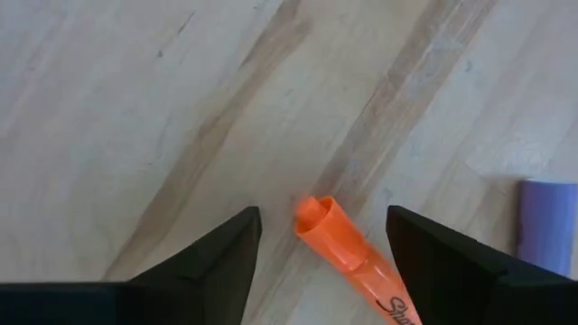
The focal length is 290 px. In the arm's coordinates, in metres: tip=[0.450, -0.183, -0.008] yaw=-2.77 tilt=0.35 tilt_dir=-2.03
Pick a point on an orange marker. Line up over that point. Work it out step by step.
Orange marker: at (348, 253)
Spot straight below the gripper: (318, 216)
Offset right in the image: about 0.006 m
Offset up in the image: about -0.010 m
Image right, in the arm's axes = (cos(yaw), sin(yaw)) = (cos(-2.77), sin(-2.77)) = (-0.932, -0.363)
Image up, in the arm's axes = (-sin(yaw), cos(yaw)) = (0.363, -0.932)
Move = offset right * image right + offset up * image up = 0.006 * (-0.932, -0.363) + (-0.010) * (0.363, -0.932) = (-0.009, 0.007) m
Target = tip + move = (0.450, -0.183) + (-0.009, 0.007) = (0.441, -0.176) m
Length of the move = sqrt((-0.009)^2 + 0.007^2) = 0.011 m
Already lined up (within 0.02 m)? 0.011 < 0.02, so yes
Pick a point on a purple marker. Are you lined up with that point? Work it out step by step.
Purple marker: at (546, 225)
Spot straight below the gripper: (318, 216)
Offset right in the image: about 0.094 m
Offset up in the image: about -0.008 m
Image right, in the arm's axes = (cos(yaw), sin(yaw)) = (cos(-2.77), sin(-2.77)) = (-0.932, -0.363)
Image up, in the arm's axes = (-sin(yaw), cos(yaw)) = (0.363, -0.932)
Move = offset right * image right + offset up * image up = 0.094 * (-0.932, -0.363) + (-0.008) * (0.363, -0.932) = (-0.091, -0.027) m
Target = tip + move = (0.450, -0.183) + (-0.091, -0.027) = (0.359, -0.210) m
Length of the move = sqrt((-0.091)^2 + (-0.027)^2) = 0.095 m
Lined up (within 0.02 m)? 0.095 >= 0.02, so no
